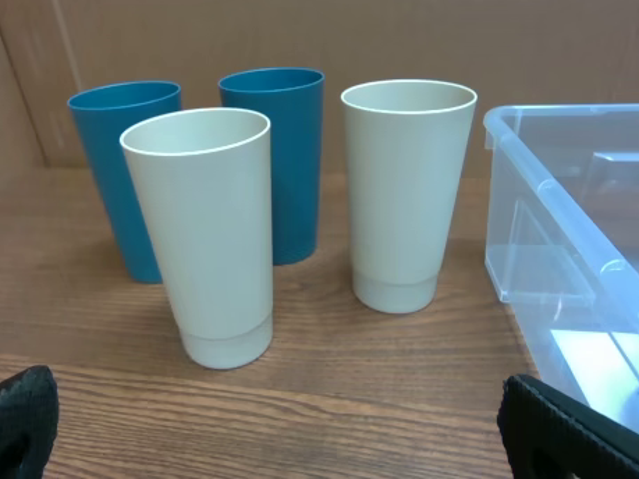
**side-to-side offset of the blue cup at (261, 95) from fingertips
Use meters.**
Left: 0.017 m.

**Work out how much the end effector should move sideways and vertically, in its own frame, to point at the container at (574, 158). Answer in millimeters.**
Right: 243 mm; down: 38 mm.

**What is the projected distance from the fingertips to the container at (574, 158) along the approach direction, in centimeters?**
29.2 cm.

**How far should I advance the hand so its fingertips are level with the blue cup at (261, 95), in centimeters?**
28.6 cm.

